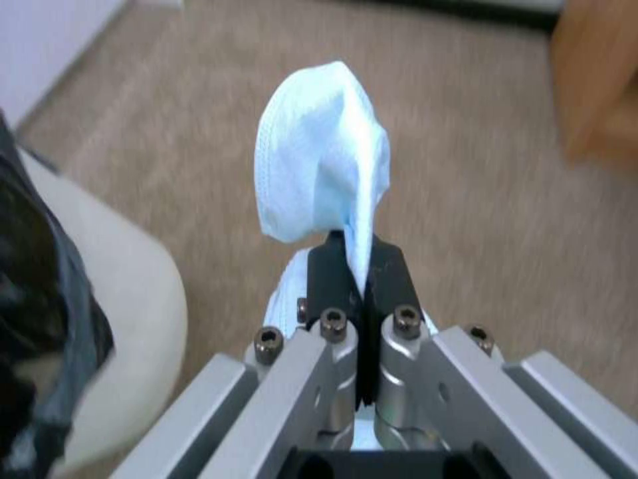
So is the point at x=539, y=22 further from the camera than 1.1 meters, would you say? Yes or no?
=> no
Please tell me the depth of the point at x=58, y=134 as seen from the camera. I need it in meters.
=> about 0.697 meters
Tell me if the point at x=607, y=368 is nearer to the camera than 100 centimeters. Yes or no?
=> yes
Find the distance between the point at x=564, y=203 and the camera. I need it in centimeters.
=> about 57.3 centimeters
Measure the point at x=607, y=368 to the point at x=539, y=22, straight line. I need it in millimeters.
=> about 607 millimeters
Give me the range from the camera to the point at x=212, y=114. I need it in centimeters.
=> about 69.8 centimeters
